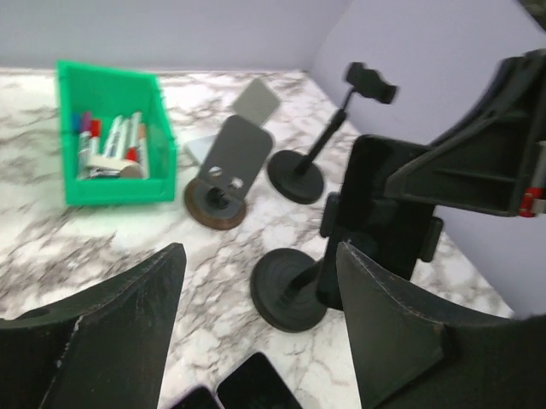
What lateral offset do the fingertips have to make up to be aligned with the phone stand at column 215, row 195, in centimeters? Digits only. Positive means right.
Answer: -7.7
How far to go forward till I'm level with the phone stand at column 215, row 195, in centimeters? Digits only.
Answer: 23.3
